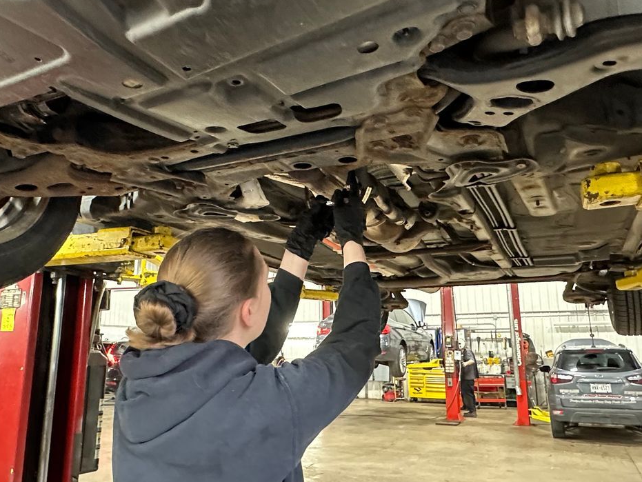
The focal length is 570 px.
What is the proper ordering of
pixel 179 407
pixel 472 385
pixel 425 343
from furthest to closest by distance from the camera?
pixel 425 343
pixel 472 385
pixel 179 407

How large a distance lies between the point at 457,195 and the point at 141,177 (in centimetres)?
99

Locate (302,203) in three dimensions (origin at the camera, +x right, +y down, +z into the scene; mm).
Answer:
(-78, -146, 2178)

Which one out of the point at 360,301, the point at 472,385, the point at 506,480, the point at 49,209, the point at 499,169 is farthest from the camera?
the point at 472,385

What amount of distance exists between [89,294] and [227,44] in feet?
5.09

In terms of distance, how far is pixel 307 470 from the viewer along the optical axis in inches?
214

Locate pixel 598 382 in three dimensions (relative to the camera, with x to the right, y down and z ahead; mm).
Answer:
(3237, 1659, 6950)

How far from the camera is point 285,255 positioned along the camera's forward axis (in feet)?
4.99

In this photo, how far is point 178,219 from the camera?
2.19m

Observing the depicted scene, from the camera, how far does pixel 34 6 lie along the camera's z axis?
0.76 meters

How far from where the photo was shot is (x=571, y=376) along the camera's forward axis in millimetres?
7177

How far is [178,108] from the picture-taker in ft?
3.48

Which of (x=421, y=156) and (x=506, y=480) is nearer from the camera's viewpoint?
(x=421, y=156)

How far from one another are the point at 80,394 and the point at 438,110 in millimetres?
1570

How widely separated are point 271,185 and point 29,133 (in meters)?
0.92

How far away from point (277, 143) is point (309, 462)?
17.1 feet

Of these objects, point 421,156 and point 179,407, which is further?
point 421,156

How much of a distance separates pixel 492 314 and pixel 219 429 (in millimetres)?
13743

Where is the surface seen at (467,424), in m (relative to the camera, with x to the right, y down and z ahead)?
(2.17, 2.76, 8.79)

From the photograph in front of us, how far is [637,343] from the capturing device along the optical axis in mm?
12147

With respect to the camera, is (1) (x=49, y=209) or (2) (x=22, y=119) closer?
(2) (x=22, y=119)

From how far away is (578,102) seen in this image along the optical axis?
4.61 ft

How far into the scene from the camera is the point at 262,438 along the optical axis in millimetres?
977
